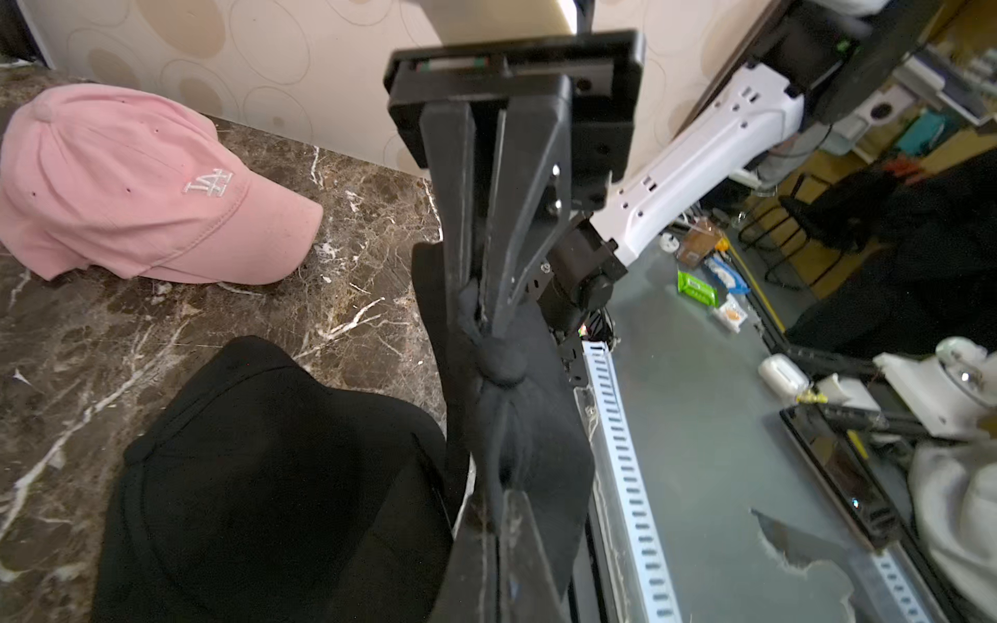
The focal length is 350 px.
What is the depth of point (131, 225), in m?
0.304
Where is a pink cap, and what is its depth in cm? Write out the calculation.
Location: (126, 191)
Opposite edges: (158, 278), (163, 97)
Apparent span = √((163 − 158)² + (278 − 97)²) = 181 px
Actual span ≈ 18.0 cm
Distance from the camera = focal length × actual span / apparent span = 350 × 18.0 / 181 = 34.8 cm
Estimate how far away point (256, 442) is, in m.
0.220
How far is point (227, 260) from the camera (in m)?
0.352
